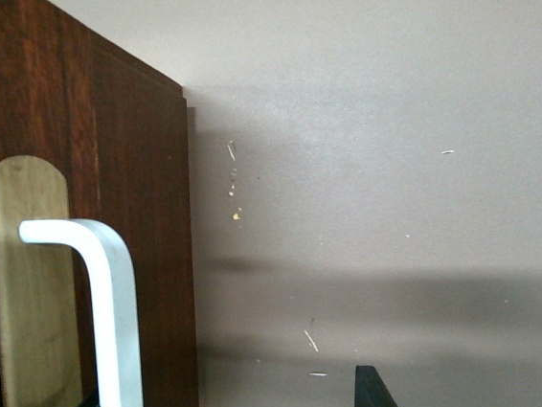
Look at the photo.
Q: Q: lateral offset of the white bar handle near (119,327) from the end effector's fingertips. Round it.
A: Maybe 4 centimetres to the left.
